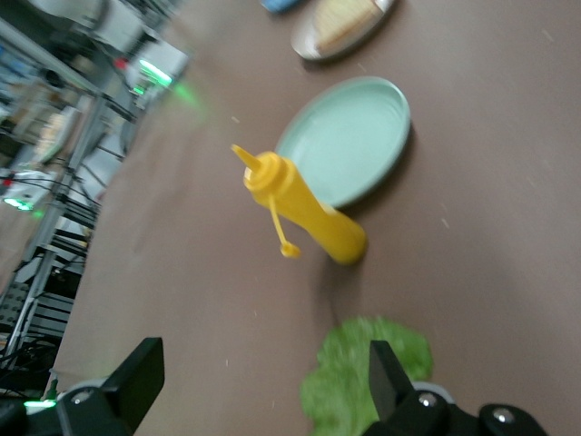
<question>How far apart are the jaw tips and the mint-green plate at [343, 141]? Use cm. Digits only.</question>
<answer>35.1</answer>
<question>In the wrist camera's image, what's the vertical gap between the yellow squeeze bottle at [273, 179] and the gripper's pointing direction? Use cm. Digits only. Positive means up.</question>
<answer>7.8</answer>
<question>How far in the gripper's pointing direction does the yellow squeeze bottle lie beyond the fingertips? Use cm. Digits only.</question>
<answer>12.4</answer>
